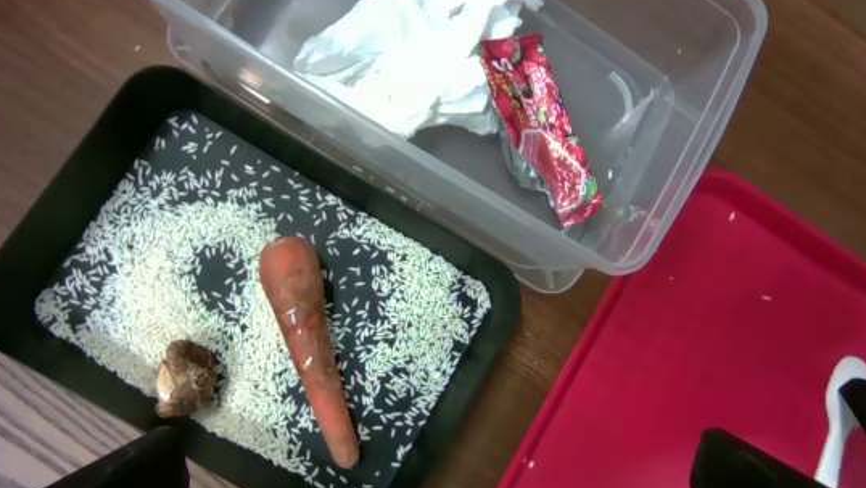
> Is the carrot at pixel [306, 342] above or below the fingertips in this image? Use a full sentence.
In the image, the carrot at pixel [306, 342] is above the fingertips.
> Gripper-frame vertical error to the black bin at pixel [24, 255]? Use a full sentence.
The up/down offset of the black bin at pixel [24, 255] from the tool axis, in the end effector's frame, is 5.1 cm down.
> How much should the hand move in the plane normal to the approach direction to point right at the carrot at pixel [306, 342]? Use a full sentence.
To center the carrot at pixel [306, 342] on the tool axis, the gripper moves 8.1 cm to the left and 10.3 cm down.
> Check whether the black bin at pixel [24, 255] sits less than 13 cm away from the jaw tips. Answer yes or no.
no
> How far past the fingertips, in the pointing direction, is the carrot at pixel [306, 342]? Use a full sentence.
The gripper's remaining advance to be level with the carrot at pixel [306, 342] is 18.9 cm.
